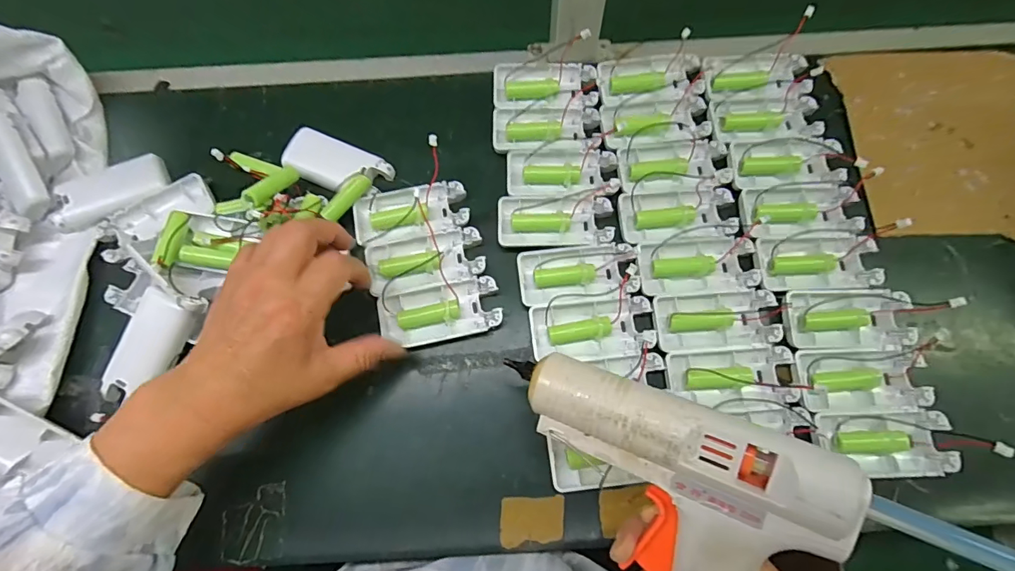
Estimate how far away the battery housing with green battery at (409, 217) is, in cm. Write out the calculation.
Opposite edges: (354, 232), (470, 210)
True size: about 10.0 cm
Apparent size = sqrt((470 - 354)^2 + (232 - 210)^2) = 118 px
Focal length: about 460 px
Distance = focal length * true size / apparent size = 460 * 10.0 / 118 = 39.0 cm
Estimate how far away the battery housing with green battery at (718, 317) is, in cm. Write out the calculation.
Opposite edges: (653, 315), (778, 304)
True size: about 9.8 cm
Apparent size = sqrt((778 - 653)^2 + (315 - 304)^2) = 125 px
Distance = focal length * true size / apparent size = 460 * 9.8 / 125 = 36.1 cm
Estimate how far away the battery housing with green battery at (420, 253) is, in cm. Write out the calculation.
Opposite edges: (365, 262), (481, 239)
True size: about 9.8 cm
Apparent size = sqrt((481 - 365)^2 + (262 - 239)^2) = 118 px
Distance = focal length * true size / apparent size = 460 * 9.8 / 118 = 38.2 cm
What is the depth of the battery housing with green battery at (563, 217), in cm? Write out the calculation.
Opposite edges: (498, 232), (614, 228)
True size: about 9.8 cm
Apparent size = sqrt((614 - 498)^2 + (232 - 228)^2) = 116 px
Distance = focal length * true size / apparent size = 460 * 9.8 / 116 = 38.9 cm
